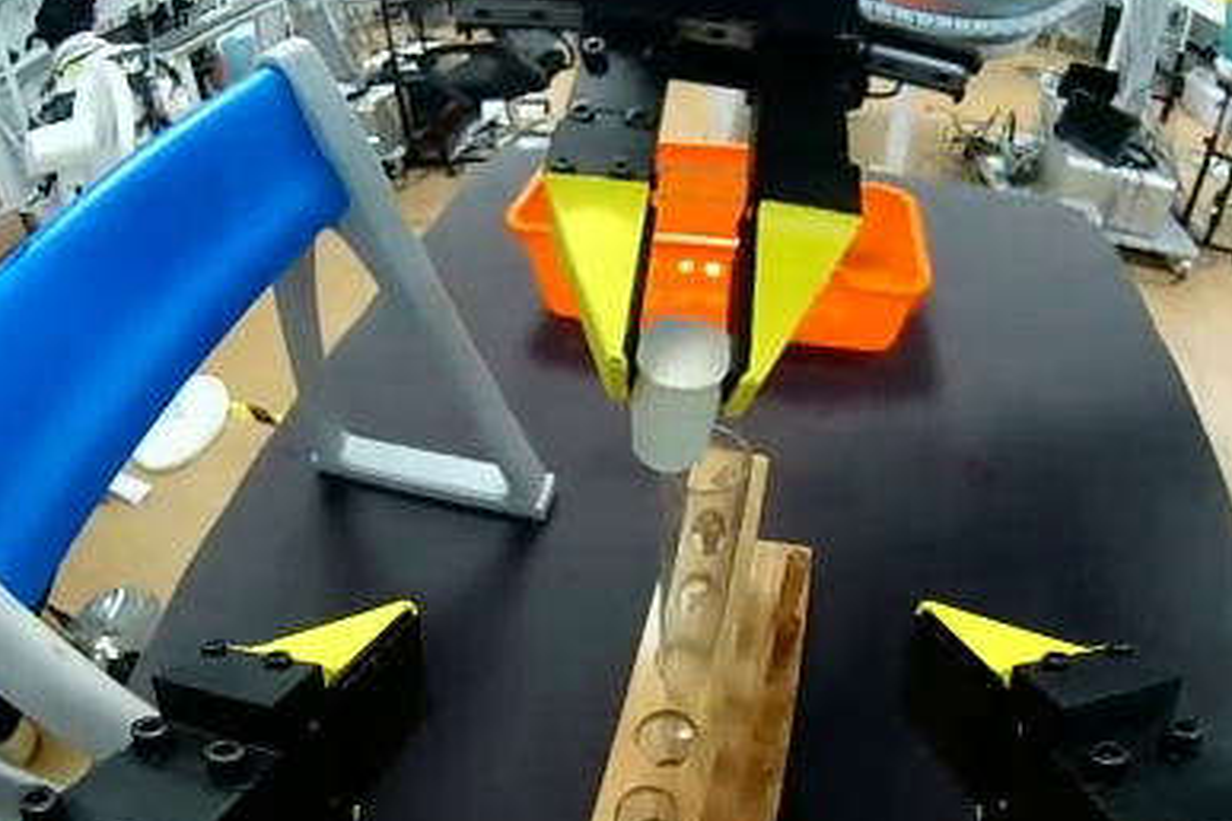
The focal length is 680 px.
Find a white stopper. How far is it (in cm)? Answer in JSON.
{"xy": [682, 351], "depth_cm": 12.7}
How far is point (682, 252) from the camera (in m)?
0.438
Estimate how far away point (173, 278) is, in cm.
17.3
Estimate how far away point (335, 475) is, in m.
0.406
